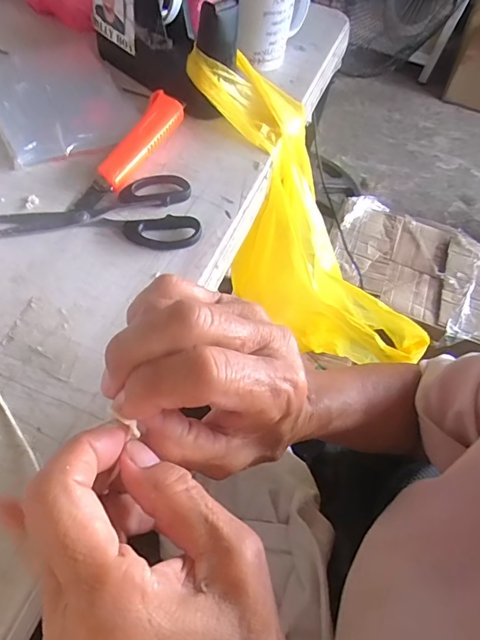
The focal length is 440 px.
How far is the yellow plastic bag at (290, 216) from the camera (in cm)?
45.7
